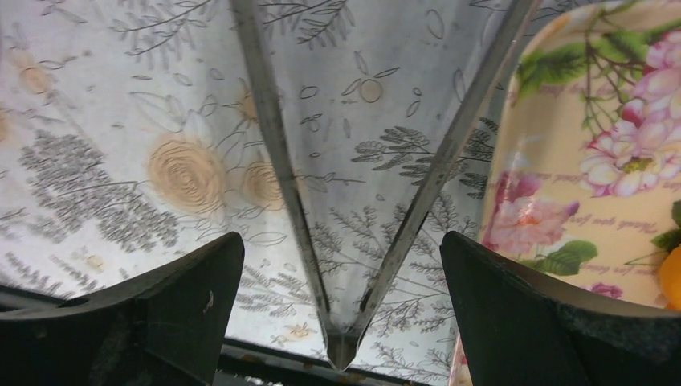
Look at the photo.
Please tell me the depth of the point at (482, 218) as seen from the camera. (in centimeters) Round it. Depth: 16 cm.
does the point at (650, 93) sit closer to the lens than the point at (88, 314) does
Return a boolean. false
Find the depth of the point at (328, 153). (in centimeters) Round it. Maybe 16 cm.
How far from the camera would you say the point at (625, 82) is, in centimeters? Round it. Roughly 13 cm from the viewpoint.
